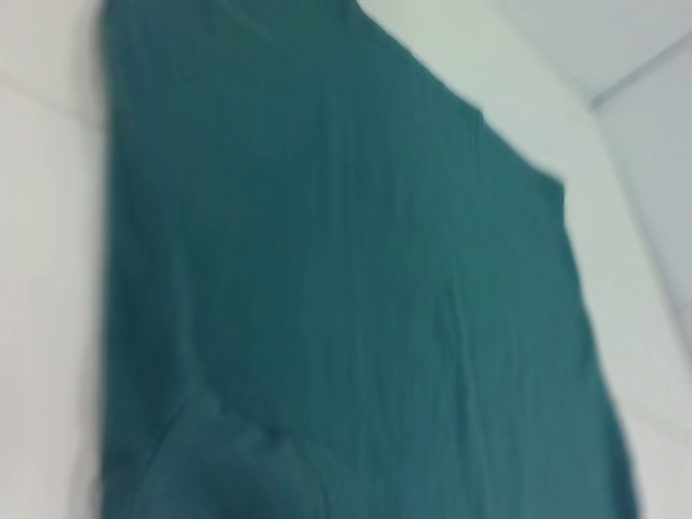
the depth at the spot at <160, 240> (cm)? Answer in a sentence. Along the camera's viewing axis, the spot at <160, 240> is 30.0 centimetres out.
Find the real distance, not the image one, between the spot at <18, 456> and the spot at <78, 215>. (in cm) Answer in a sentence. Taking depth into account, the spot at <18, 456> and the spot at <78, 215> are 10.4 centimetres apart.
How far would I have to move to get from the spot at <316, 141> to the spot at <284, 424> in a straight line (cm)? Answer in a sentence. distance from the spot at <316, 141> to the spot at <284, 424> is roughly 20.8 centimetres
